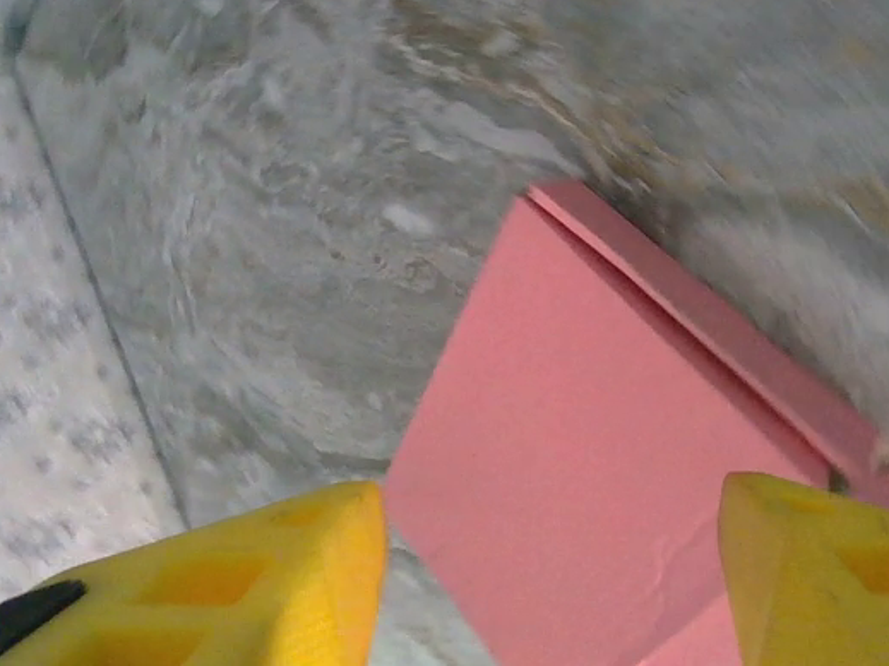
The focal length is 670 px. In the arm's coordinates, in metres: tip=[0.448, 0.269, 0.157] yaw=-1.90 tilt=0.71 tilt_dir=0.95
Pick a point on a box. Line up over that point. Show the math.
Box: pixel (595, 461)
Where the gripper would land: (843, 281)
Offset right in the image ≈ -0.065 m
Offset up in the image ≈ -0.067 m
Image right, in the arm's axes = (cos(yaw), sin(yaw)) = (cos(-1.90), sin(-1.90)) = (-0.323, -0.946)
Image up, in the arm's axes = (-sin(yaw), cos(yaw)) = (0.946, -0.323)
Move = offset right × image right + offset up × image up = -0.065 × (-0.323, -0.946) + (-0.067) × (0.946, -0.323) = (-0.042, 0.083) m
Target = tip + move = (0.448, 0.269) + (-0.042, 0.083) = (0.406, 0.352) m
Length of the move = √((-0.042)² + 0.083²) = 0.093 m
Lined up to begin with (within 0.02 m)? 0.093 ≥ 0.02, so no
